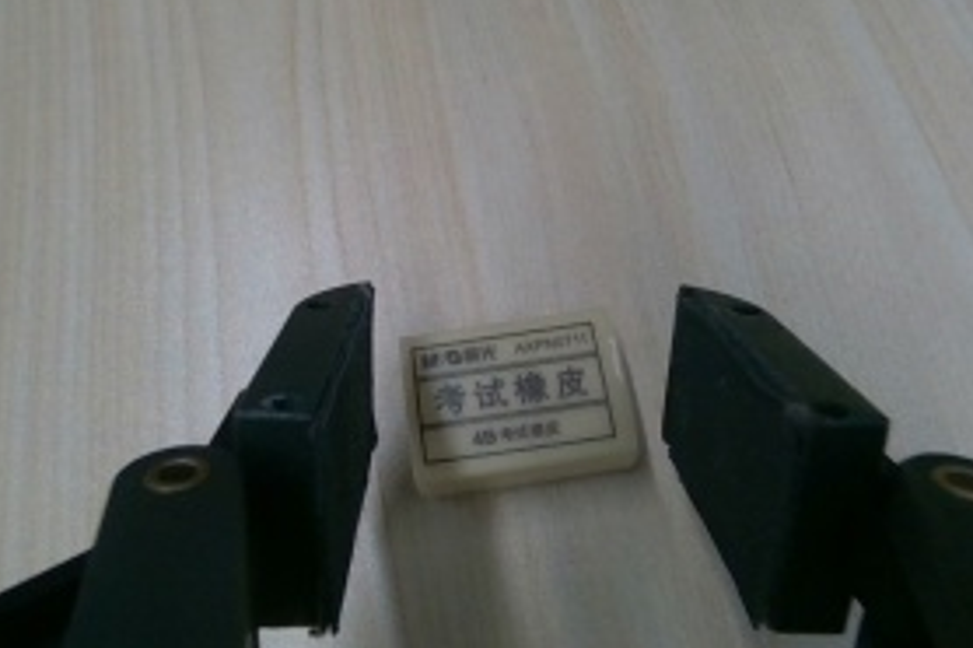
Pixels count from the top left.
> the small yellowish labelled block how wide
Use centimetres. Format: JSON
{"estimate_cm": 3.1}
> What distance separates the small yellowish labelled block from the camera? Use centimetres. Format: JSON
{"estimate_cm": 10.8}
